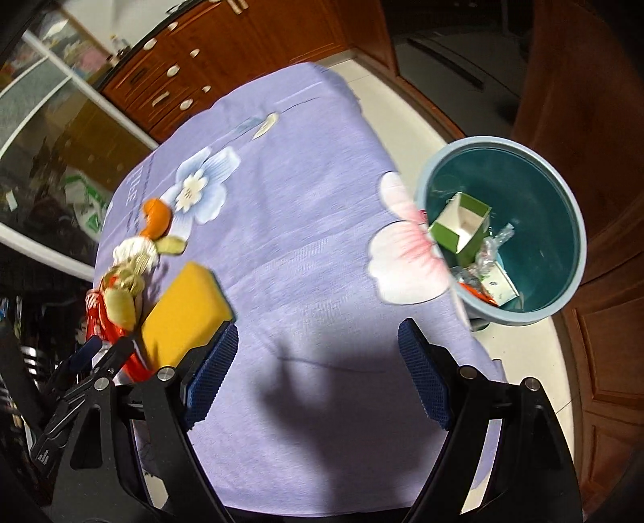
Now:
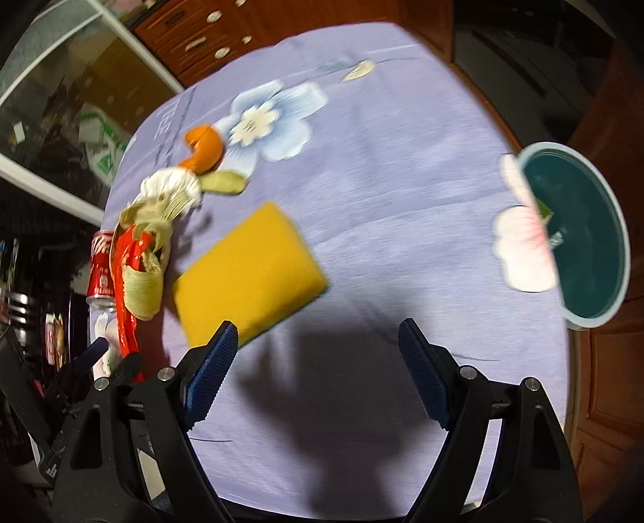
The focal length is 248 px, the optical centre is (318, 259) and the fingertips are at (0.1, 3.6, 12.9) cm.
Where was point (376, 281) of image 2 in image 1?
[265, 311]
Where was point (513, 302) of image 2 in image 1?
[389, 317]
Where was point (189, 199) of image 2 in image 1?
[149, 259]
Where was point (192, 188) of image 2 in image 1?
[151, 252]
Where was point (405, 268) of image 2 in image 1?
[286, 299]
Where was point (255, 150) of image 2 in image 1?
[191, 215]
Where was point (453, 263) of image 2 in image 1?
[326, 289]
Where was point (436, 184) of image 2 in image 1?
[314, 222]
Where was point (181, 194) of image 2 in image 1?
[144, 256]
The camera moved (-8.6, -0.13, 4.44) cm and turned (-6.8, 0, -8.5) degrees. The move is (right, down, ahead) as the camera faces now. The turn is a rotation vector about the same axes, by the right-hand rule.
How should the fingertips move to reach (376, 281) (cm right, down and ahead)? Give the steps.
In image 1: (265, 311)
Lens distortion: small
With the camera's turn undone = (265, 311) rotated by (6.8, 0, 8.5) degrees = (261, 273)
Shift in x = 261 - 376 = -115 px
Pixels from centre = 261 - 318 = -57 px
Depth = (focal length * move right - pixels from centre * move ahead) / shift = (248 * (-8.6) - (-57) * 4.44) / (-115) = (-2132.8 - (-253.08)) / (-115) = -1879.72 / (-115) = 16.3 cm
Right of the camera = (x - centre x) * depth / focal length = (376 - 318) * 16.3 / 248 = 3.8 cm
Down from the camera = (y - centre y) * depth / focal length = (281 - 259) * 16.3 / 248 = 1.4 cm
From the fingertips = (right, down, depth) - fingertips = (3.8, 1.4, 16.3) - (0.1, 3.6, 12.9) = (3.7, -2.2, 3.4) cm
Is that point where the fingertips would close? no
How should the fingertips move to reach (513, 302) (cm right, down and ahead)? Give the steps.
In image 1: (389, 317)
Lens distortion: too large to triangulate
Depth: about 12.8 cm
Right of the camera: about 13.3 cm
Down from the camera: about 2.9 cm
From the fingertips = (right, down, depth) - fingertips = (13.3, 2.9, 12.8) - (0.1, 3.6, 12.9) = (13.2, -0.7, -0.1) cm
Is that point where the fingertips would close? no
